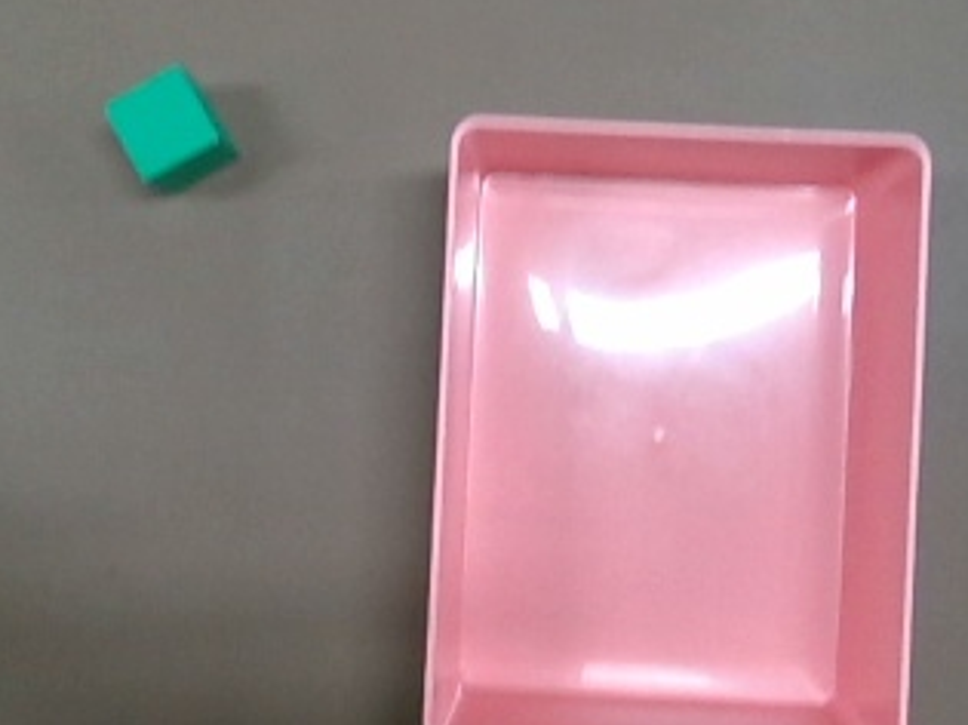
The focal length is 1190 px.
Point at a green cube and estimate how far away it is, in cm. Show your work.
Location: (170, 127)
Edge pixels: (142, 84), (198, 179)
Apparent size = √((198 − 142)² + (179 − 84)²) = 110 px
Physical size ≈ 6.0 cm
Depth = focal length × physical size ÷ apparent size = 1190 × 6.0 ÷ 110 = 64.9 cm
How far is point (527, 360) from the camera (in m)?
0.698
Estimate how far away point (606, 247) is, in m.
0.697
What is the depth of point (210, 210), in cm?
70.2
